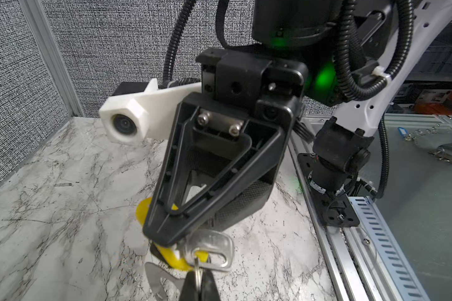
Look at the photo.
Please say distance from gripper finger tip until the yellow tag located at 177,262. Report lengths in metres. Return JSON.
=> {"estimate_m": 0.018}
